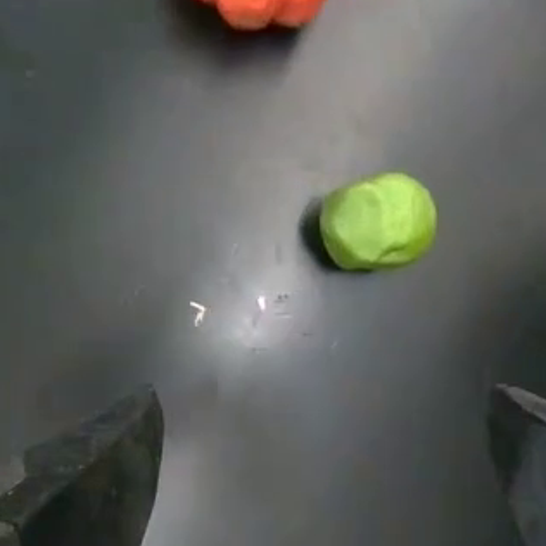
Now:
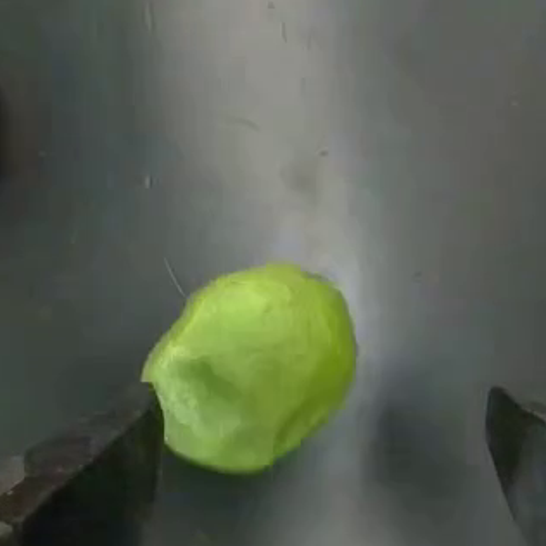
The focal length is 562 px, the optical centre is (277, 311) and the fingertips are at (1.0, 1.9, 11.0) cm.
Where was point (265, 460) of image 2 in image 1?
[370, 259]
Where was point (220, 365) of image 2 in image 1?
[381, 206]
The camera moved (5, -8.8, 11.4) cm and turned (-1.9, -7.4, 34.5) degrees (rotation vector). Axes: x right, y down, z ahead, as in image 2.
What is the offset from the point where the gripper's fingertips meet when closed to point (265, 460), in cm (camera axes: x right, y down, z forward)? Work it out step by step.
Match in image 1: (370, 259)
Lens distortion: small
With the camera's turn undone = (370, 259) rotated by (1.9, 7.4, -34.5) degrees = (389, 173)
Disparity in y = 173 - 460 = -287 px
Pixels from centre = 173 - 311 = -138 px
Depth = (focal length * move down - pixels from centre * move ahead) / disparity = (562 * (-8.8) - (-138) * 11.4) / (-287) = (-4945.6 - (-1573.2)) / (-287) = -3372.4 / (-287) = 11.8 cm
Right of the camera = (x - centre x) * depth / focal length = (265 - 277) * 11.8 / 562 = -0.3 cm
Down from the camera = (y - centre y) * depth / focal length = (460 - 311) * 11.8 / 562 = 3.1 cm
Offset = (right, down, depth) - fingertips = (-0.3, 3.1, 11.8) - (1.0, 1.9, 11.0) = (-1.3, 1.2, 0.8) cm
Between the fingers? maybe
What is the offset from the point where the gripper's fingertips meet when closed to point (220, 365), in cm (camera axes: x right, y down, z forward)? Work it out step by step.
Match in image 1: (381, 206)
Lens distortion: small
With the camera's turn undone = (381, 206) rotated by (1.9, 7.4, -34.5) degrees = (368, 121)
Disparity in y = 121 - 365 = -244 px
Pixels from centre = 121 - 311 = -190 px
Depth = (focal length * move down - pixels from centre * move ahead) / disparity = (562 * (-8.8) - (-190) * 11.4) / (-244) = (-4945.6 - (-2166)) / (-244) = -2779.6 / (-244) = 11.4 cm
Right of the camera = (x - centre x) * depth / focal length = (220 - 277) * 11.4 / 562 = -1.2 cm
Down from the camera = (y - centre y) * depth / focal length = (365 - 311) * 11.4 / 562 = 1.1 cm
Offset = (right, down, depth) - fingertips = (-1.2, 1.1, 11.4) - (1.0, 1.9, 11.0) = (-2.2, -0.8, 0.4) cm
Between the fingers? maybe
